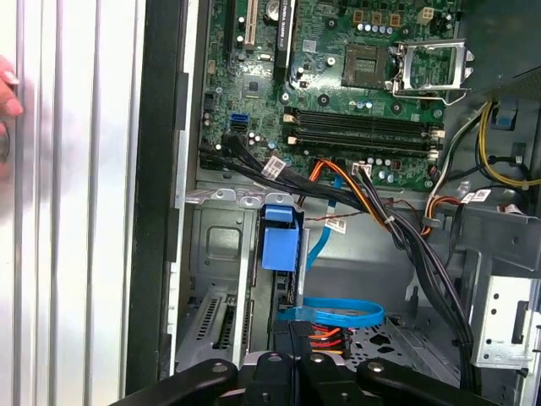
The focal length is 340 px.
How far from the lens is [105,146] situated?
35.5 centimetres

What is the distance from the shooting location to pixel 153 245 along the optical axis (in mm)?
190

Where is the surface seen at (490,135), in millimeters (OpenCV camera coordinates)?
(238, -77, 355)

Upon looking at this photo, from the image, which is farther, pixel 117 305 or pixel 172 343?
pixel 117 305

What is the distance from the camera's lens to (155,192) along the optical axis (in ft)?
0.61

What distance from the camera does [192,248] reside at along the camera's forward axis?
1.190ft

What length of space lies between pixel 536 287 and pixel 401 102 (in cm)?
20.8

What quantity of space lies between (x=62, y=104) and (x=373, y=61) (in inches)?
12.88

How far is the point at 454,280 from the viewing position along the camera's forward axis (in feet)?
1.18

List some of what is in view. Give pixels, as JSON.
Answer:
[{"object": "blue data cable", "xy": [338, 310]}]

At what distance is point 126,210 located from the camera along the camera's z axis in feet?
1.19

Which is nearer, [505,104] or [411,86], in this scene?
[411,86]

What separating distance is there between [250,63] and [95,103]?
0.558 ft

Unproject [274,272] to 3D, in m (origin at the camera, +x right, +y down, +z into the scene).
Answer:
(0.003, 0.042, 0.215)

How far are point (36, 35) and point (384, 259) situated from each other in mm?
441

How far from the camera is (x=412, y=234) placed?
0.29 metres

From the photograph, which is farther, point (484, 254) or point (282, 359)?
point (484, 254)

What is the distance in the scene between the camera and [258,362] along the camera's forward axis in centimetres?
11.6
